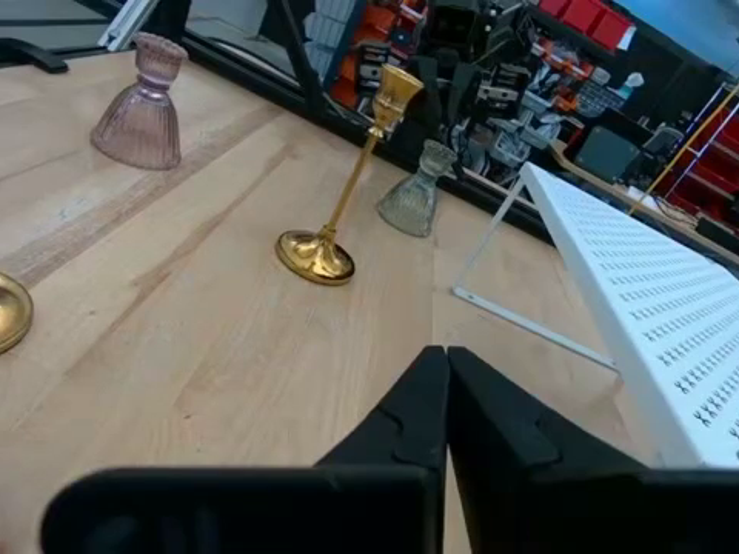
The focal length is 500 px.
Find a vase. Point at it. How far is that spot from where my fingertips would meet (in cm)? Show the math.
Where the fingertips would meet: pixel (442, 363), depth ≈ 10.9 cm
Vase: pixel (136, 131), depth ≈ 40.0 cm
Ahead = object depth − fingertip depth = 40.0 − 10.9 = 29.1 cm
Right of the fingertips ≈ -21.9 cm
Down from the fingertips ≈ -13.8 cm
Distance = √(ahead² + right² + down²) = √(29.1² + (-21.9)² + (-13.8)²) = 38.9 cm
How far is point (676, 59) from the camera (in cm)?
391.6
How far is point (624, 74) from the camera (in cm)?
404.1
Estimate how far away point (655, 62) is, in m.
3.96
